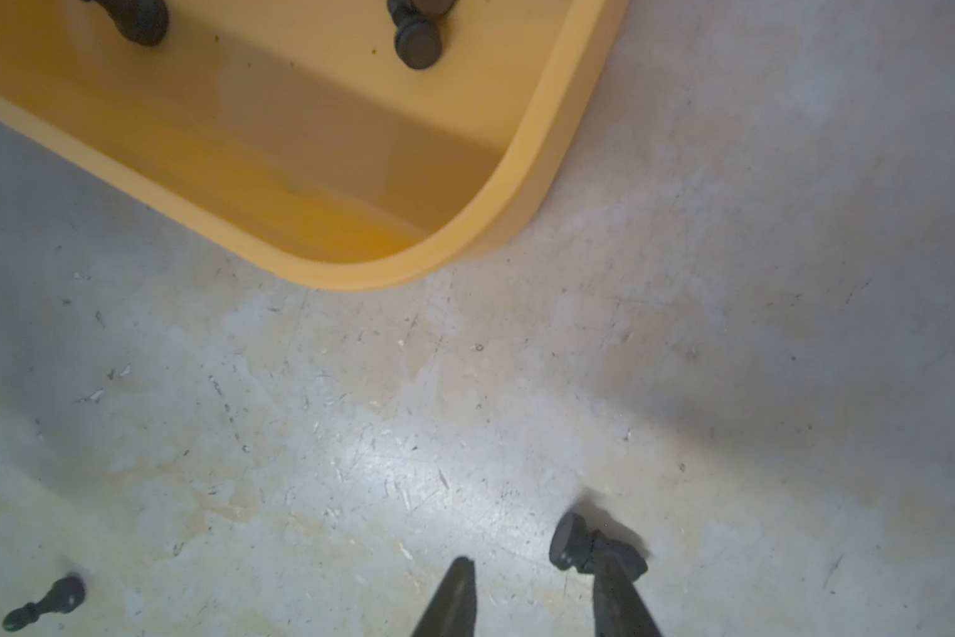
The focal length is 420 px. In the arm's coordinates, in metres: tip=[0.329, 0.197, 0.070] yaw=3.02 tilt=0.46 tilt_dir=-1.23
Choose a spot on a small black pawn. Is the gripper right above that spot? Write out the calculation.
Small black pawn: at (131, 4)
Spot straight below the gripper: (574, 463)
Offset right in the picture ≈ -0.165 m
Offset up in the picture ≈ 0.157 m
Picture right, in the arm's axes = (cos(yaw), sin(yaw)) = (cos(3.02), sin(3.02)) = (-0.993, 0.121)
Picture up, in the arm's axes = (-sin(yaw), cos(yaw)) = (-0.121, -0.993)
Move = offset right × picture right + offset up × picture up = -0.165 × (-0.993, 0.121) + 0.157 × (-0.121, -0.993) = (0.145, -0.176) m
Target = tip + move = (0.329, 0.197) + (0.145, -0.176) = (0.474, 0.021) m
Distance to move = √(0.145² + (-0.176)²) = 0.228 m
Lined up (within 0.02 m)? 0.228 ≥ 0.02, so no
